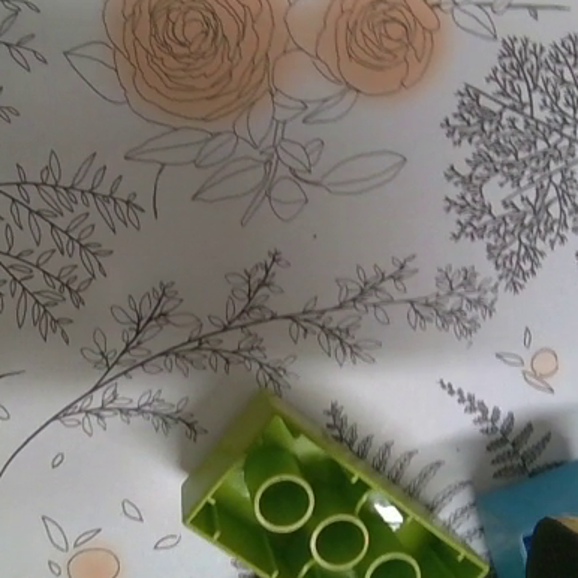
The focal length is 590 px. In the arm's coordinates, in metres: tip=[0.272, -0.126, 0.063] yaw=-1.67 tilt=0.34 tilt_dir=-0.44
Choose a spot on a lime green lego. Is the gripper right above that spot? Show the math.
Lime green lego: pixel (280, 497)
Where the gripper would land: (223, 475)
Error right in the picture ≈ 0.013 m
Error up in the picture ≈ -0.008 m
Picture right, in the arm's axes = (cos(yaw), sin(yaw)) = (cos(-1.67), sin(-1.67)) = (-0.099, -0.995)
Picture up, in the arm's axes = (-sin(yaw), cos(yaw)) = (0.995, -0.099)
Move = error right × picture right + error up × picture up = 0.013 × (-0.099, -0.995) + (-0.008) × (0.995, -0.099) = (-0.009, -0.012) m
New position = tip + move = (0.272, -0.126) + (-0.009, -0.012) = (0.263, -0.138) m
Length of the move = √((-0.009)² + (-0.012)²) = 0.015 m
Lined up (within 0.02 m)? 0.015 < 0.02, so yes
